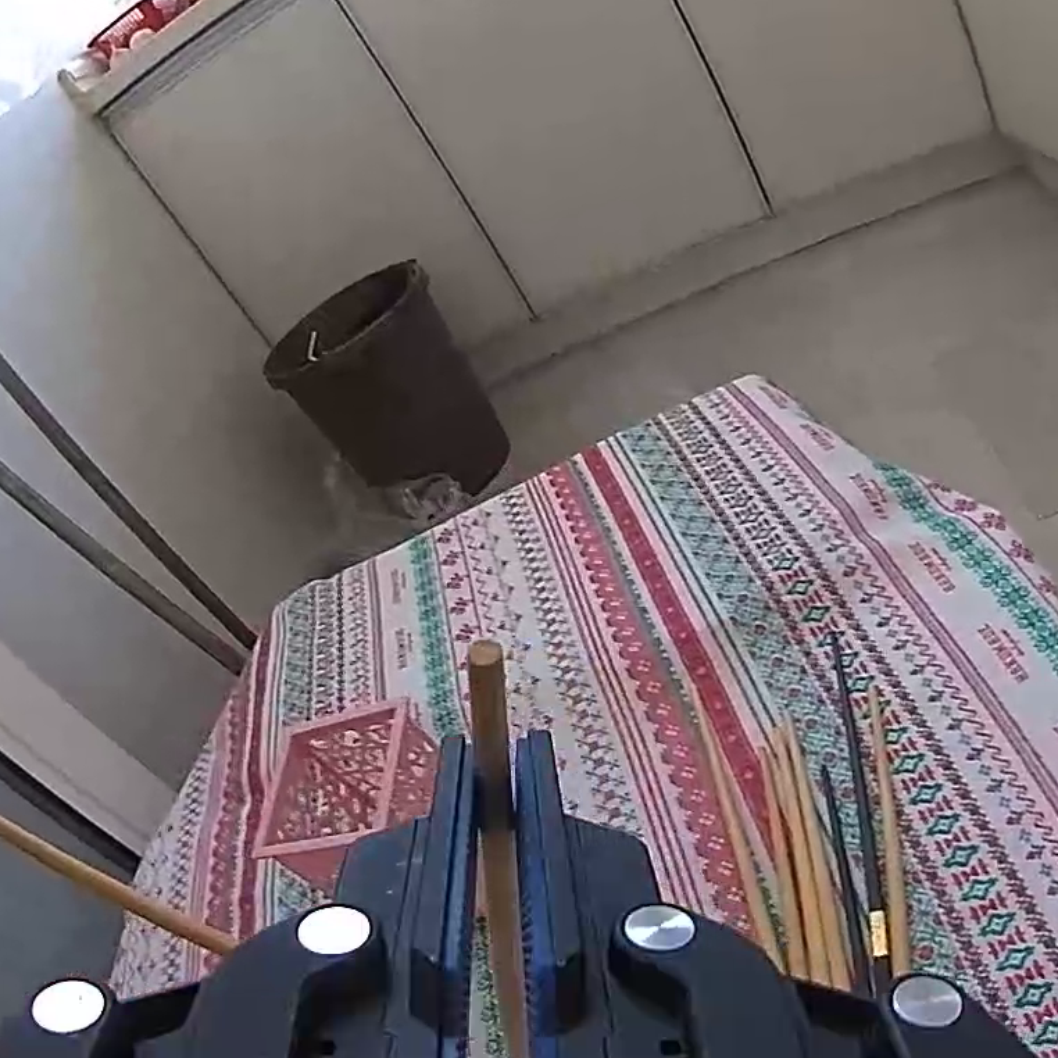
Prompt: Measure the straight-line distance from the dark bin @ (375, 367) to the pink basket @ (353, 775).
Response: 711mm

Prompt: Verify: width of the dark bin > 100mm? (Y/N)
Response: Y

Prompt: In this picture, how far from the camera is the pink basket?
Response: 442mm

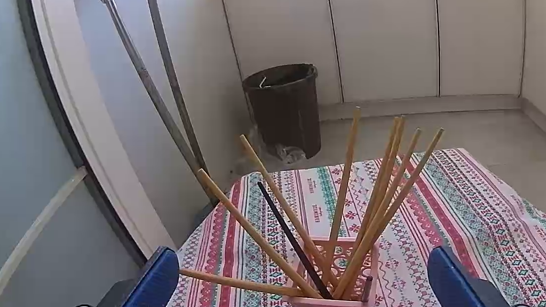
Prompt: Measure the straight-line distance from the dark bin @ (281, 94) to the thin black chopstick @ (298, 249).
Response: 740mm

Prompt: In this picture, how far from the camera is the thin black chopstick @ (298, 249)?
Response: 258mm

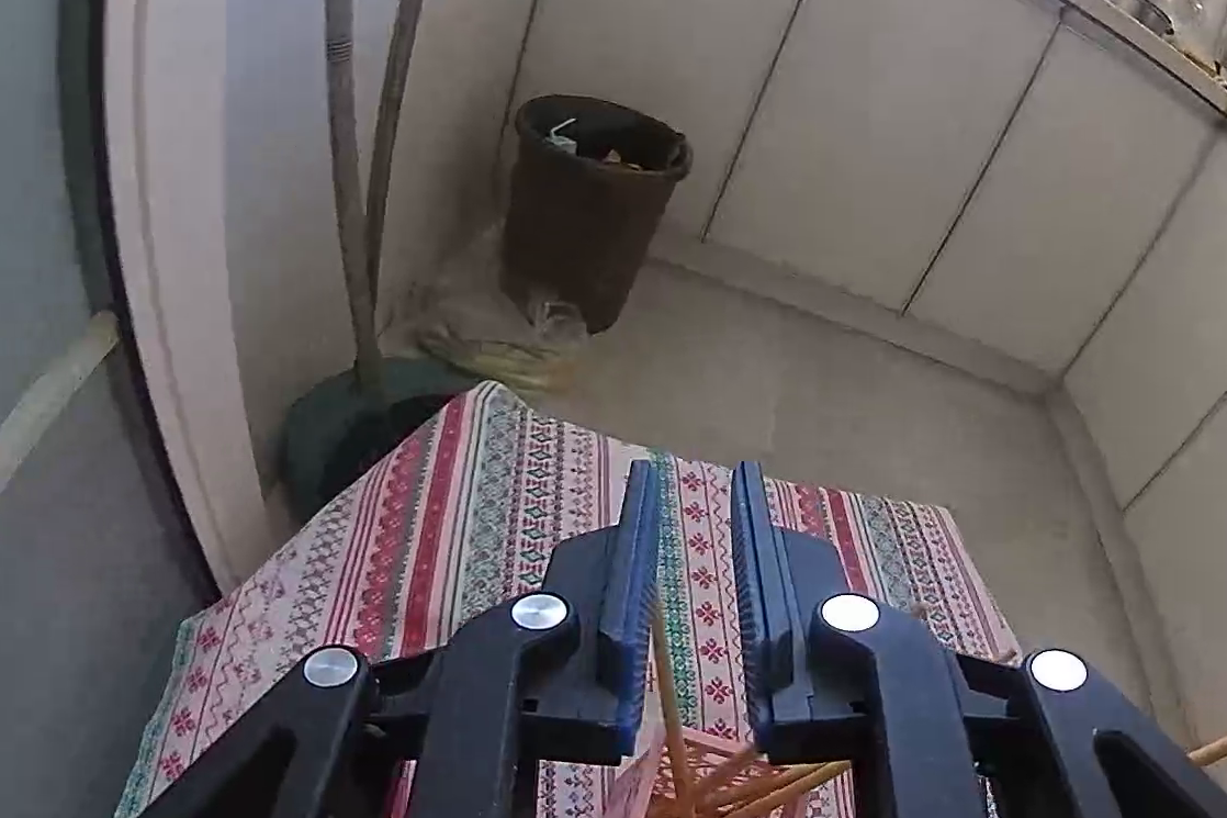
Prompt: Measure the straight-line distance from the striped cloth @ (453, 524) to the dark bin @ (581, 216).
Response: 547mm

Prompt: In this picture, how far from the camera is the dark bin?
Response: 888mm

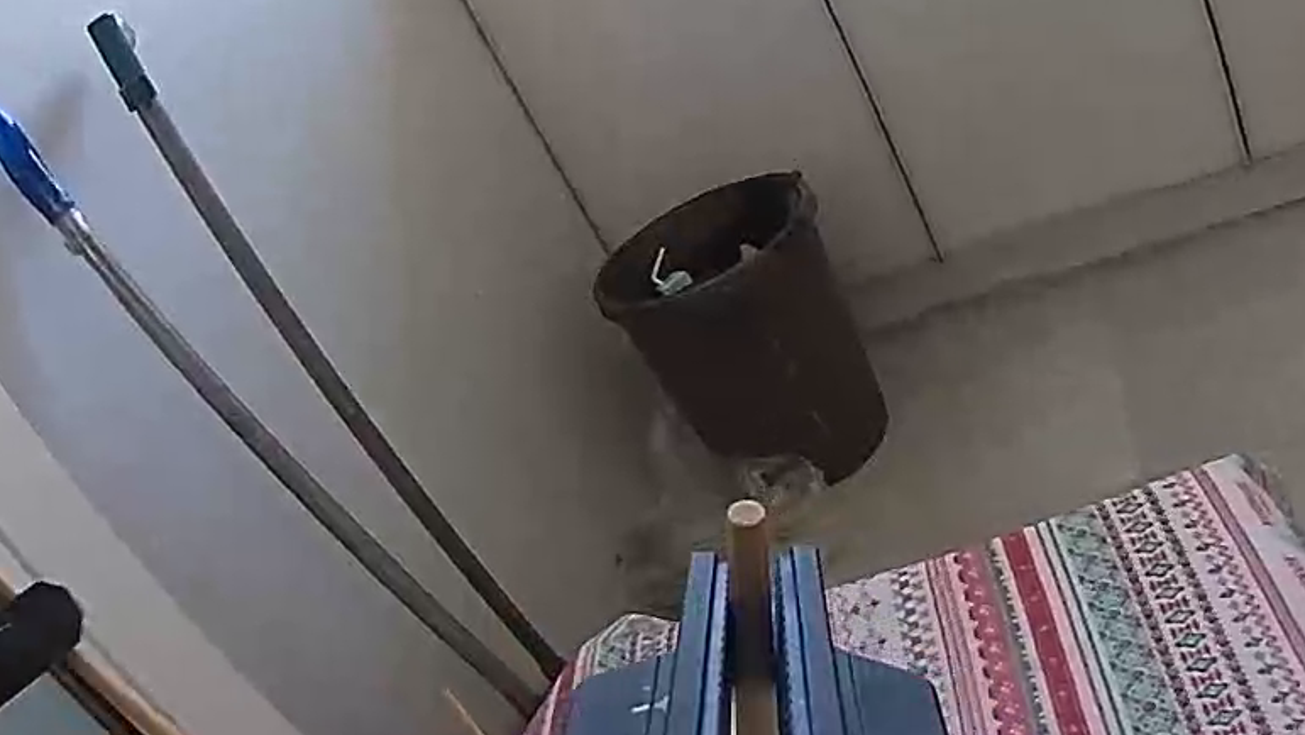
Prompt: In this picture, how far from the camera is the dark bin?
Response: 1060mm

